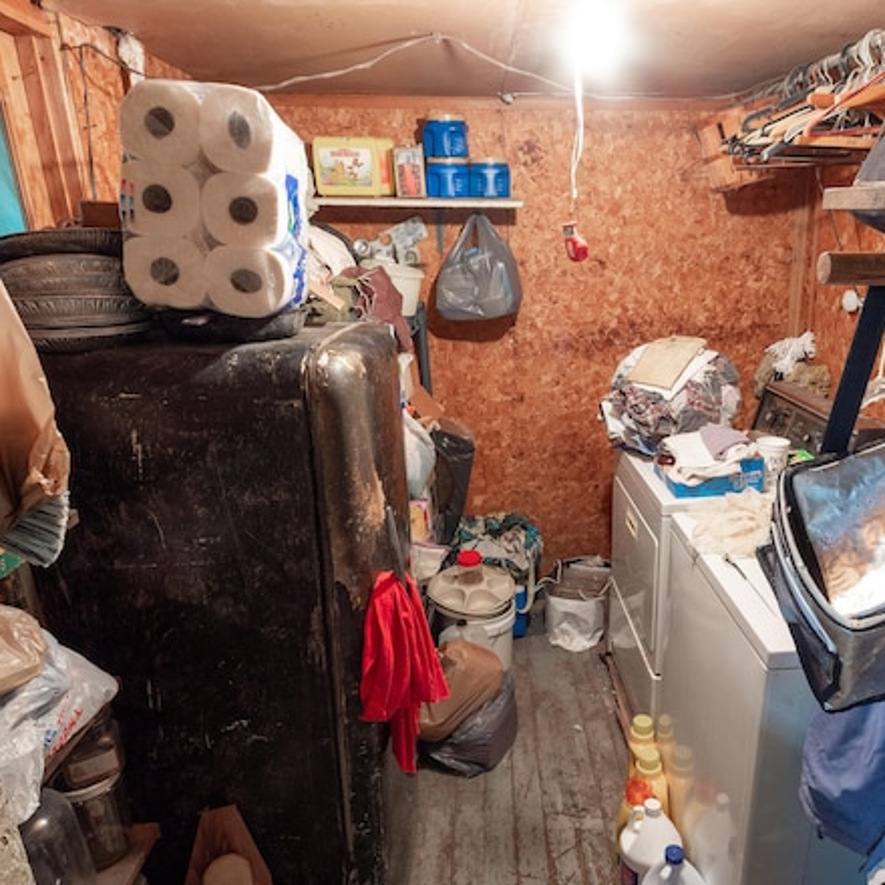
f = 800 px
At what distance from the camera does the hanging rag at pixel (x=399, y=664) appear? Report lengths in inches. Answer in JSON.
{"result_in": 61.6}
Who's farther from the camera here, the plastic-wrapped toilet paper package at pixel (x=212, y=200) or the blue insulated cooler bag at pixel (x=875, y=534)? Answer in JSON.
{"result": "plastic-wrapped toilet paper package"}
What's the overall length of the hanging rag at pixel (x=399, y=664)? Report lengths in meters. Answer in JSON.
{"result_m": 0.389}
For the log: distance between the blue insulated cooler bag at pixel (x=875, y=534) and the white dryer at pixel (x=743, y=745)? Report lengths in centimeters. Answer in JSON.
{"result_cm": 66.9}
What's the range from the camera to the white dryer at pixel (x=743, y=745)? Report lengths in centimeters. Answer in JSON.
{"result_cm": 156.8}
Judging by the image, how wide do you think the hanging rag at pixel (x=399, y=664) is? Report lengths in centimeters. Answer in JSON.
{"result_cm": 14.5}
